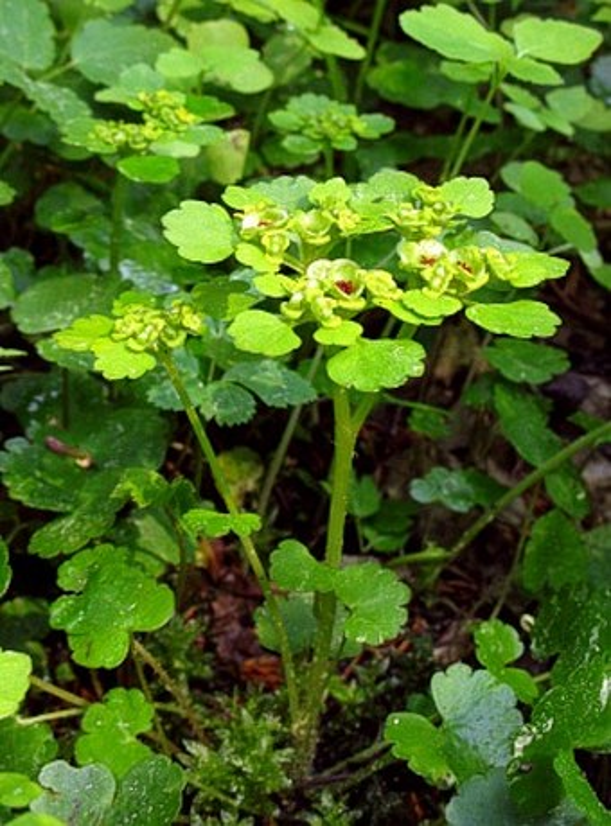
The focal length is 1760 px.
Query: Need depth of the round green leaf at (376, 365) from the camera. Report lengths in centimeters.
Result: Roughly 34.2 centimeters.
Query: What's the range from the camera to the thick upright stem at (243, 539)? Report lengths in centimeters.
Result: That's 38.1 centimeters.
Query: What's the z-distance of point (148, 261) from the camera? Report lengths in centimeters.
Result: Point (148, 261) sits about 46.3 centimeters away.
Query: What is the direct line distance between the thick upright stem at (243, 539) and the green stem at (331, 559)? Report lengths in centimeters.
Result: Roughly 2.3 centimeters.
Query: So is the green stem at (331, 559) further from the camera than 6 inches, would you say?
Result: yes
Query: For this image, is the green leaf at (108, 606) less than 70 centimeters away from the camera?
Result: yes
